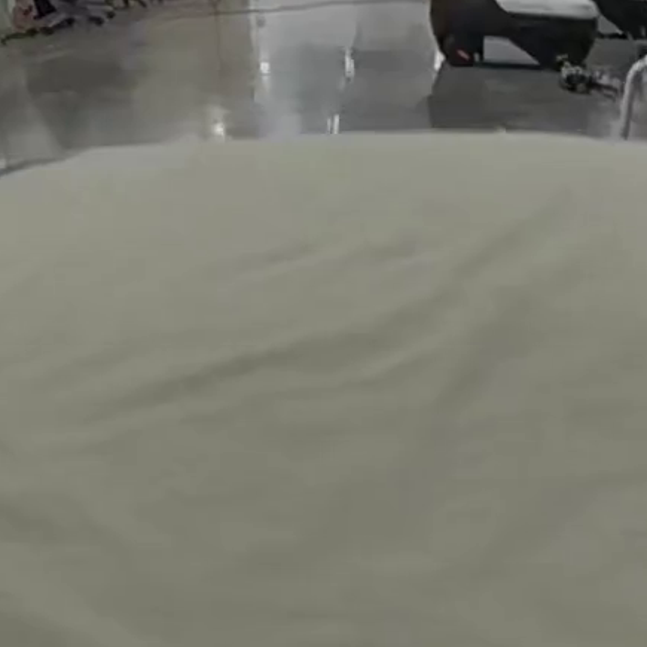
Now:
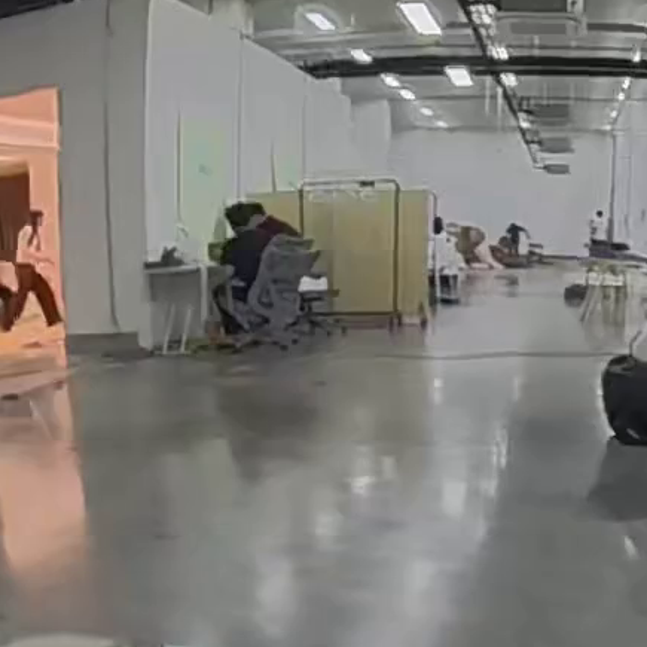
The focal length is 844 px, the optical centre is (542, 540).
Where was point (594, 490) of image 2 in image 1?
[424, 100]
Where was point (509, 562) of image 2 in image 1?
hidden
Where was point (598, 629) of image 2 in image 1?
hidden
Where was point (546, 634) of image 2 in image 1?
hidden
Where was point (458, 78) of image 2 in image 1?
out of view
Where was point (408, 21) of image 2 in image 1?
out of view
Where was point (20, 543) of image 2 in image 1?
out of view
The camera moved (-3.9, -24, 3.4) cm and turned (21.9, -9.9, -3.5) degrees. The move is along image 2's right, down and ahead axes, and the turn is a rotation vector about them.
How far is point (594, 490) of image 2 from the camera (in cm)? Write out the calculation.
Match in image 1: (424, 100)
Lens distortion: too large to triangulate
Estimated depth ≈ 321.2 cm
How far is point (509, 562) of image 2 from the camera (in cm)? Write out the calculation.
Match in image 1: hidden, so can't triangulate
Estimated depth ≈ 250.9 cm
